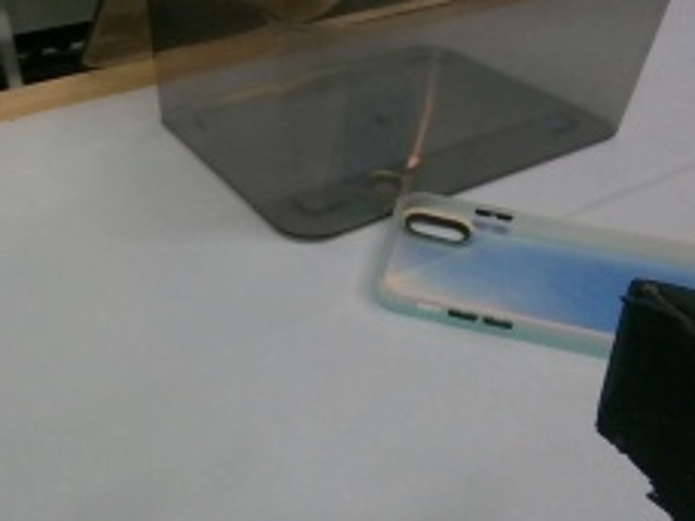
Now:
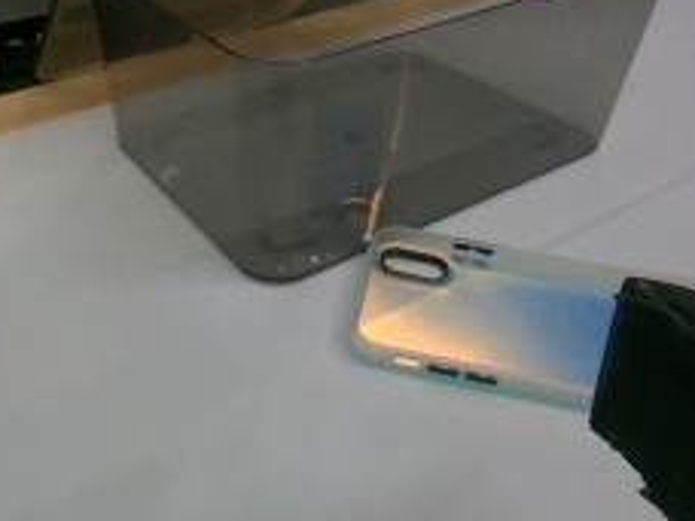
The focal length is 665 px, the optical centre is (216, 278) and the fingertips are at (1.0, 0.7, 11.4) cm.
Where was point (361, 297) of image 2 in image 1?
[387, 253]
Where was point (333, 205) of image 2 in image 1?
[363, 176]
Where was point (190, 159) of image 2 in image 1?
[229, 134]
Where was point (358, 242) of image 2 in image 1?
[385, 207]
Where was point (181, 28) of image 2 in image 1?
[227, 6]
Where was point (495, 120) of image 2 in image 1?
[518, 107]
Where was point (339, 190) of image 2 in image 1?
[369, 164]
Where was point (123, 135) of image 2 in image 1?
[166, 113]
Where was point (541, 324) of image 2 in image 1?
[556, 281]
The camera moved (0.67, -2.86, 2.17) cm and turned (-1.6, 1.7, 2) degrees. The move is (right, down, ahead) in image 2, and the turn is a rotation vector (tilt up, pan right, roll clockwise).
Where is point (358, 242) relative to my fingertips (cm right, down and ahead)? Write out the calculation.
In image 1: (385, 207)
Lens distortion: small
Without the rotation = (385, 207) rotated by (1.6, -1.7, -2) degrees = (362, 183)
Shift in y = 183 - 242 = -59 px
Pixels from centre = 183 - 278 = -95 px
Depth = (focal length * move down - pixels from centre * move ahead) / shift = (665 * (-2.86) - (-95) * 2.17) / (-59) = (-1901.9 - (-206.15)) / (-59) = -1695.75 / (-59) = 28.7 cm
Right of the camera = (x - centre x) * depth / focal length = (358 - 216) * 28.7 / 665 = 6.1 cm
Down from the camera = (y - centre y) * depth / focal length = (242 - 278) * 28.7 / 665 = -1.6 cm
From the fingertips = (right, down, depth) - fingertips = (6.1, -1.6, 28.7) - (1.0, 0.7, 11.4) = (5.1, -2.3, 17.3) cm
Would closing now pinch that exact spot? no
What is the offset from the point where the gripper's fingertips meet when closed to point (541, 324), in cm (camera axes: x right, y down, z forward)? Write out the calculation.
In image 1: (556, 281)
Lens distortion: small
Without the rotation = (556, 281) rotated by (1.6, -1.7, -2) degrees = (531, 251)
Shift in y = 251 - 324 = -73 px
Pixels from centre = 251 - 278 = -27 px
Depth = (focal length * move down - pixels from centre * move ahead) / shift = (665 * (-2.86) - (-27) * 2.17) / (-73) = (-1901.9 - (-58.59)) / (-73) = -1843.31 / (-73) = 25.3 cm
Right of the camera = (x - centre x) * depth / focal length = (541 - 216) * 25.3 / 665 = 12.4 cm
Down from the camera = (y - centre y) * depth / focal length = (324 - 278) * 25.3 / 665 = 1.8 cm
From the fingertips = (right, down, depth) - fingertips = (12.4, 1.8, 25.3) - (1.0, 0.7, 11.4) = (11.4, 1.1, 13.9) cm
Would closing now pinch that exact spot? no
